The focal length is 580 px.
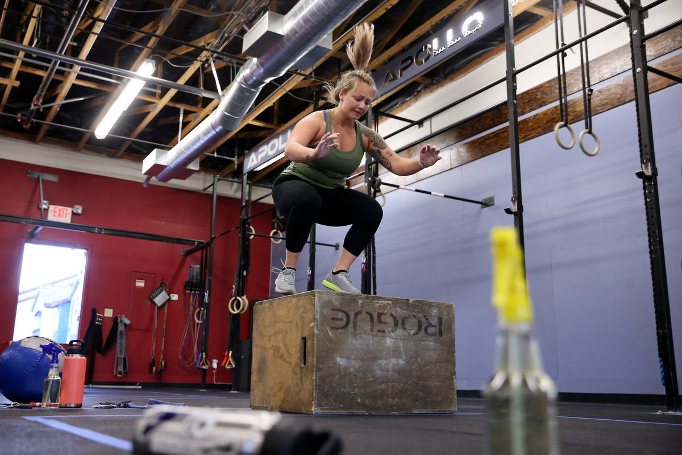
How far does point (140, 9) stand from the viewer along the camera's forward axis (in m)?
5.90

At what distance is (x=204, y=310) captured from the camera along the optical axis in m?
8.59

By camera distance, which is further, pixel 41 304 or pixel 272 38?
pixel 41 304

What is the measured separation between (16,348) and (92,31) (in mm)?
4179

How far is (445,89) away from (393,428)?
5.47 metres

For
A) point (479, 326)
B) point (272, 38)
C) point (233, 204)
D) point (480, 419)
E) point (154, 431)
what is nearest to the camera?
point (154, 431)

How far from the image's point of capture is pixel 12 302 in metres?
7.61

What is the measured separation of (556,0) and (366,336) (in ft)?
12.5

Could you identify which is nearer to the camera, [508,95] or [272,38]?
[508,95]

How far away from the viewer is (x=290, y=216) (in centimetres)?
261

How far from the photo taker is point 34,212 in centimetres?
805

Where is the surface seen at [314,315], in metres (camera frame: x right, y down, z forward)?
(-0.10, 0.34, 2.23)

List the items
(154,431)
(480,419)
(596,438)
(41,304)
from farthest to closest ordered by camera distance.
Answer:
(41,304) > (480,419) > (596,438) > (154,431)

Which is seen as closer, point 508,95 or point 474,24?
point 508,95

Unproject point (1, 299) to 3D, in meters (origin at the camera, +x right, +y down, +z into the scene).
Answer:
(-4.40, 0.93, 7.57)

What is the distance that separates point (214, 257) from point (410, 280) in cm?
387

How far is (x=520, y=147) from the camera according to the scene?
557 cm

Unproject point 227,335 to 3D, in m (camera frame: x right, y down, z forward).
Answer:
(-1.76, 1.68, 9.06)

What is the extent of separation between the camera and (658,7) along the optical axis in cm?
457

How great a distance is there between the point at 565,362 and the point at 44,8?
5.88 metres

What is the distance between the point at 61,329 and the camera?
27.0 feet

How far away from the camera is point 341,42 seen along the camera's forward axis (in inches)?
231

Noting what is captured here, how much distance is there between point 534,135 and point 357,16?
2.08 metres
